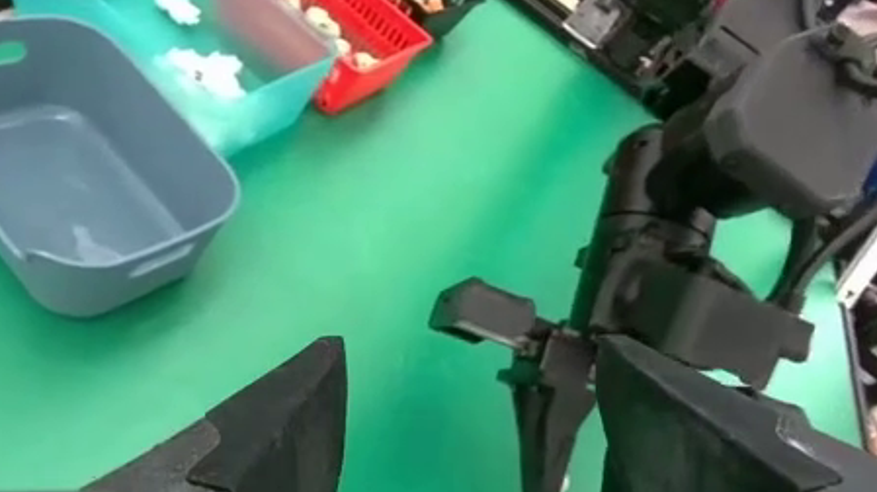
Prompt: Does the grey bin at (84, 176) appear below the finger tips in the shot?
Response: No

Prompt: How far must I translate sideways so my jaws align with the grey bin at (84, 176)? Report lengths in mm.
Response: Left: 195 mm

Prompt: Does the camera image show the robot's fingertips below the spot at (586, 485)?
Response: No

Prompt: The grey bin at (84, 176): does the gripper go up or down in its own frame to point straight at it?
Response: Down

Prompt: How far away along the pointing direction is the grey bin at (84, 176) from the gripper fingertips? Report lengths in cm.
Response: Around 24.9 cm

